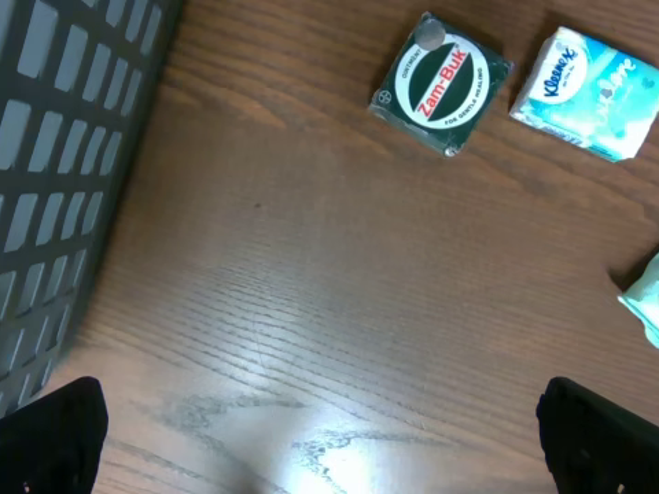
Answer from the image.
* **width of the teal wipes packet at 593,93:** 0.075 m
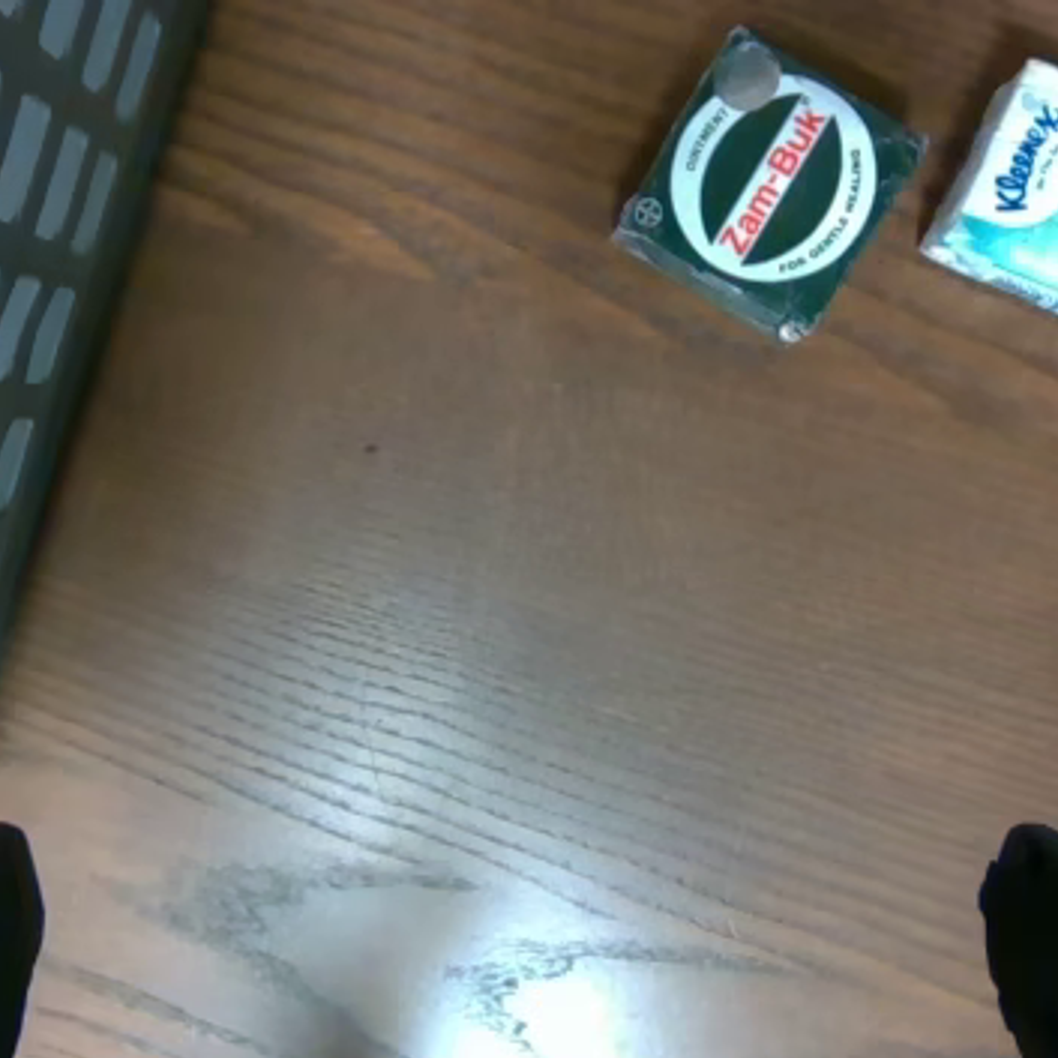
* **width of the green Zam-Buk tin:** 0.060 m
